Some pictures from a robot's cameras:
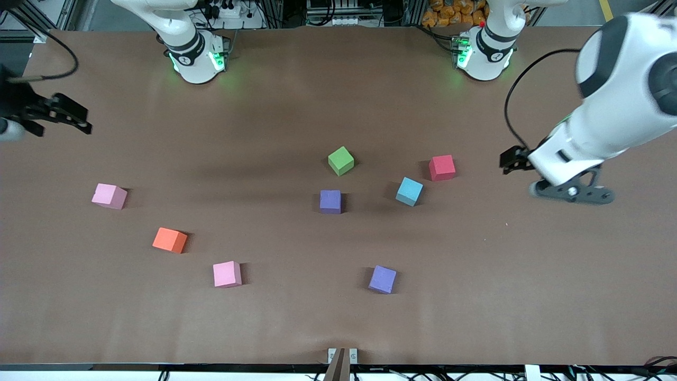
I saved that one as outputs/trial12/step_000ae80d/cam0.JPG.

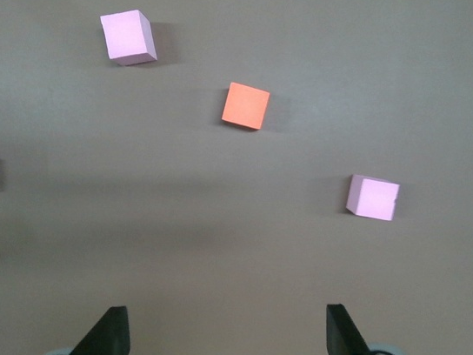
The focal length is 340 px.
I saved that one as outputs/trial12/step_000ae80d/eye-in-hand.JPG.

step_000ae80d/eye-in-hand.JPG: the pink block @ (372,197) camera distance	545 mm
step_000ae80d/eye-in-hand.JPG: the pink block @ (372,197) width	78 mm
